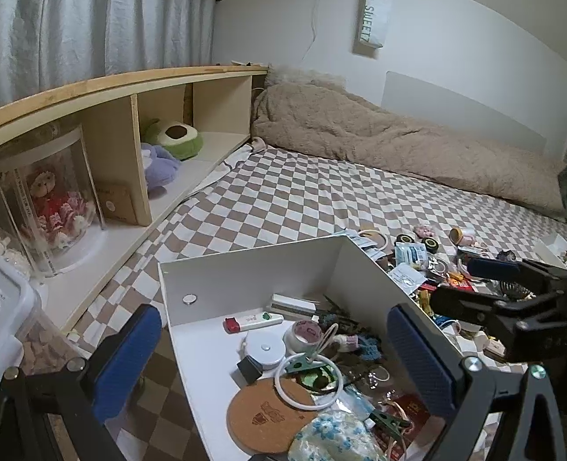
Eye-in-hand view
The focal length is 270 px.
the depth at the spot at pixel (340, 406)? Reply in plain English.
Close to 26.0 centimetres.
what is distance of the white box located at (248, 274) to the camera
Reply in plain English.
34.6 centimetres, roughly.
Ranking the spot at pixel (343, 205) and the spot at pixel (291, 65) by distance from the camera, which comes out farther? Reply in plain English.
I think the spot at pixel (291, 65).
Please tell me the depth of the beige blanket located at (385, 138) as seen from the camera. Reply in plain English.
About 102.0 centimetres.
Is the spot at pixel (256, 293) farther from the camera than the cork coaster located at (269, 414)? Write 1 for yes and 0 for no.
1
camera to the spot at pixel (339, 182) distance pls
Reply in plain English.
Depth: 85.1 centimetres.
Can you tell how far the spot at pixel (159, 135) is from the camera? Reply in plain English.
Around 68.7 centimetres.
